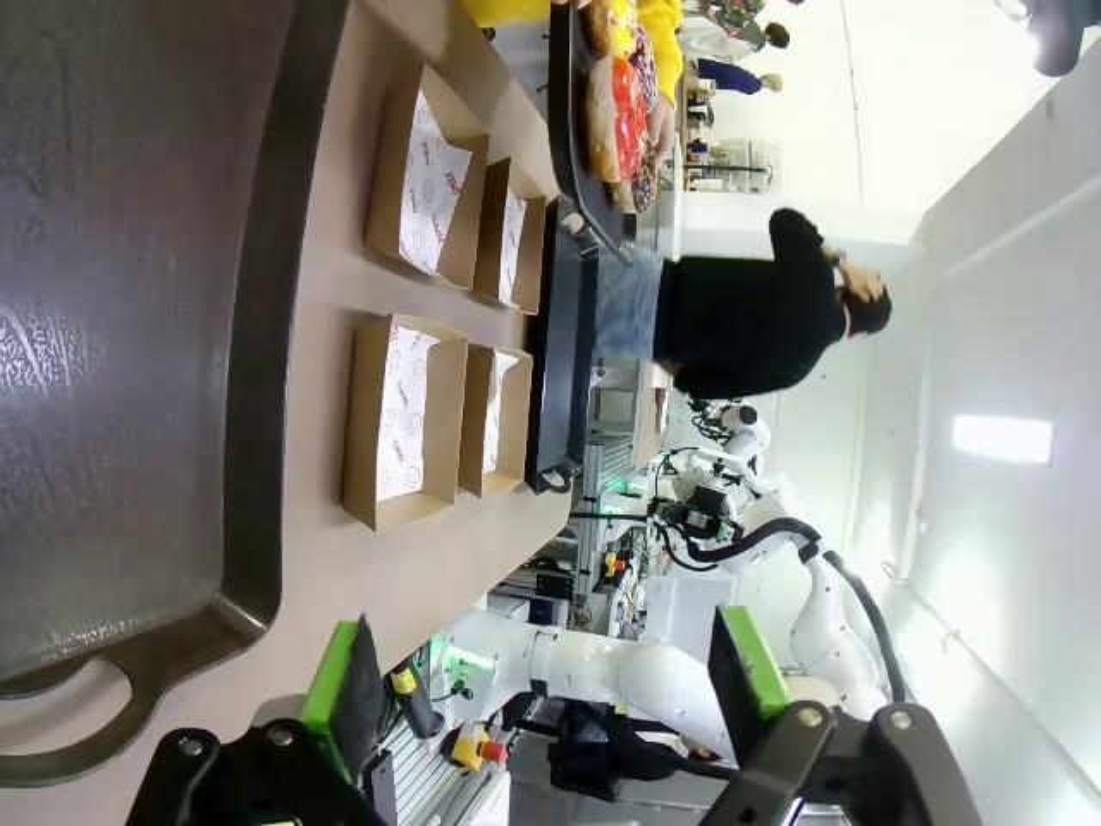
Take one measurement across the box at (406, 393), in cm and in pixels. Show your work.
Real span ~ 15.7 cm
Opposite edges: (396, 525), (413, 318)
Apparent span = sqrt((413 - 396)**2 + (525 - 318)**2) = 208 px
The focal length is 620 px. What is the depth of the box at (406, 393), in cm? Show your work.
Depth = focal length * real span / apparent span = 620 * 15.7 / 208 = 46.8 cm
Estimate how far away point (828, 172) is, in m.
3.875
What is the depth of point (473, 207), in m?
0.531
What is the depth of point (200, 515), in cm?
26.9
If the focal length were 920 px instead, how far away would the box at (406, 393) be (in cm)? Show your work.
Depth = focal length * real span / apparent span = 920 * 15.7 / 208 = 69.4 cm
